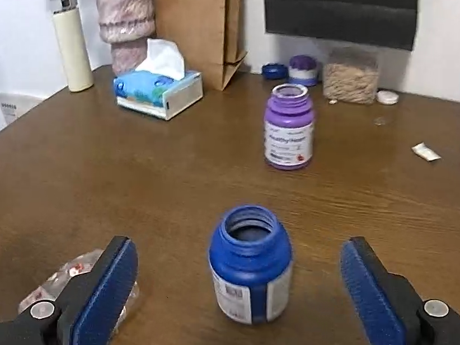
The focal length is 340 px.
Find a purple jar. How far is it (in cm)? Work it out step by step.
Location: (289, 118)
Edge pixels: (289, 84), (289, 169)
Span in the image = 169 - 84 = 85 px
Real span ≈ 10.9 cm
Distance from the camera = focal length × real span / span in the image = 340 × 10.9 / 85 = 43.6 cm
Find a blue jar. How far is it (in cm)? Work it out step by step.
Location: (249, 256)
Edge pixels: (211, 270), (292, 258)
Span in the image = √((292 - 211)² + (270 - 258)²) = 82 px
Real span ≈ 5.9 cm
Distance from the camera = focal length × real span / span in the image = 340 × 5.9 / 82 = 24.5 cm
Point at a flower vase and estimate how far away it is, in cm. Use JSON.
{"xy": [125, 4], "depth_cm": 64.6}
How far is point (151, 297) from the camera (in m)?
0.292
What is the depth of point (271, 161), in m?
0.446
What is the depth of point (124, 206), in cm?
39.9
